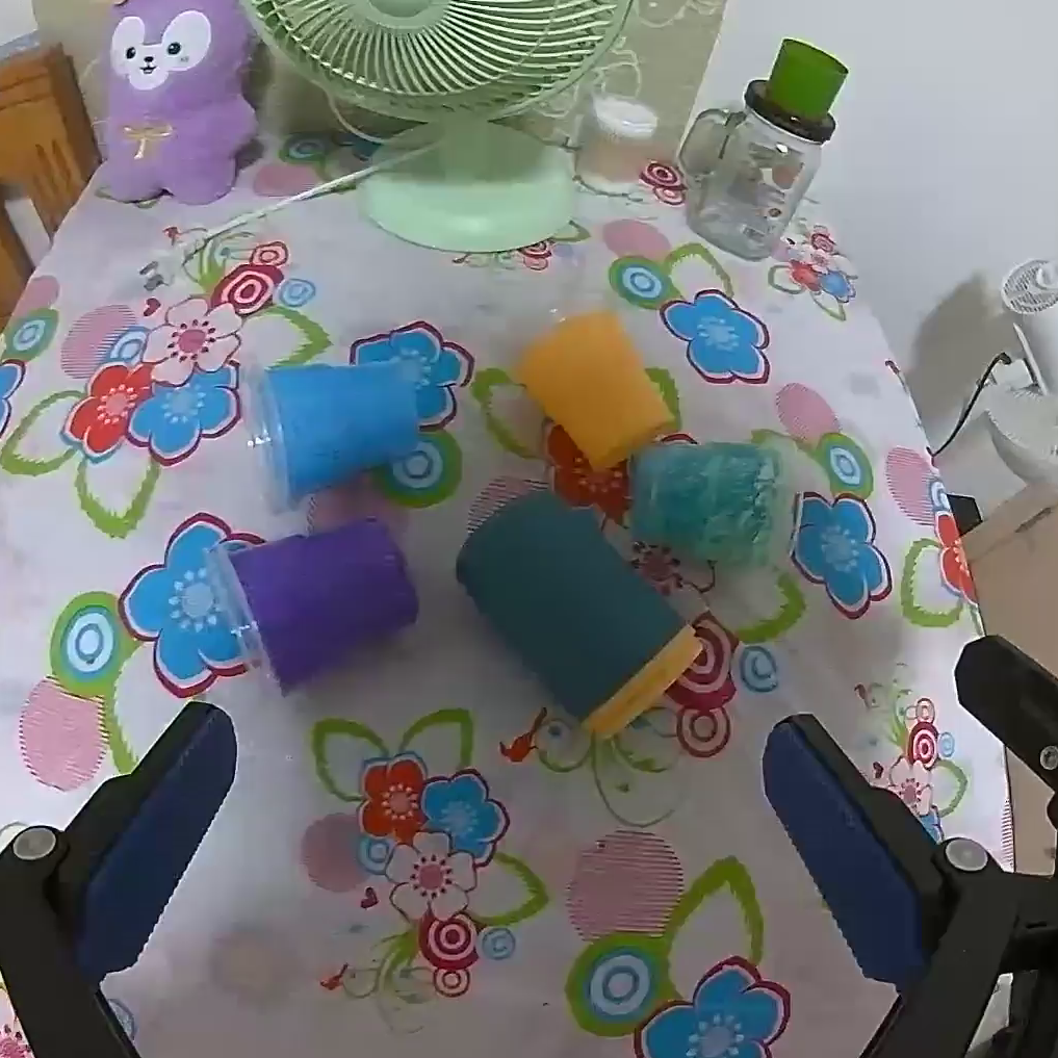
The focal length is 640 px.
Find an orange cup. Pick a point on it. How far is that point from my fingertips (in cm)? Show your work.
Where the fingertips would meet: pixel (494, 692), depth ~ 13.1 cm
Orange cup: pixel (594, 389), depth ~ 33.2 cm
Ahead = object depth - fingertip depth = 33.2 - 13.1 = 20.1 cm
Right of the fingertips ~ 5.3 cm
Down from the fingertips ~ -10.7 cm
Total distance = sqrt(ahead**2 + right**2 + down**2) = sqrt(20.1**2 + 5.3**2 + (-10.7)**2) = 23.4 cm
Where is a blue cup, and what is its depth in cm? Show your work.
Pixel: (339, 431)
Opposite edges: (331, 365), (352, 478)
Size in the image = sqrt((352 - 331)**2 + (478 - 365)**2) = 115 px
Real size ~ 5.7 cm
Depth = focal length * real size / size in the image = 640 * 5.7 / 115 = 31.7 cm
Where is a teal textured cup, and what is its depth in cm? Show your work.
Pixel: (708, 504)
Opposite edges: (708, 562), (709, 442)
Size in the image = sqrt((709 - 708)**2 + (562 - 442)**2) = 120 px
Real size ~ 6.1 cm
Depth = focal length * real size / size in the image = 640 * 6.1 / 120 = 32.5 cm
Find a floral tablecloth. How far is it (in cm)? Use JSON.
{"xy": [448, 998], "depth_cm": 23.6}
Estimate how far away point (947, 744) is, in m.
0.311
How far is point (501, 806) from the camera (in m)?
0.280
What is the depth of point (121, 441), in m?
0.338
